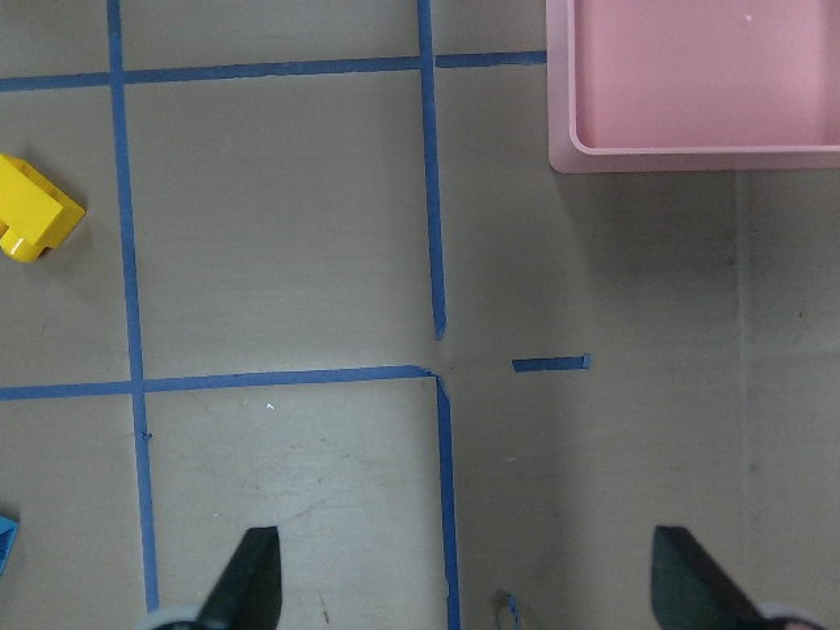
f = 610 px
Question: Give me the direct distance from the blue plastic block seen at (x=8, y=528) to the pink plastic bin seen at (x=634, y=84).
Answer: ~59.7 cm

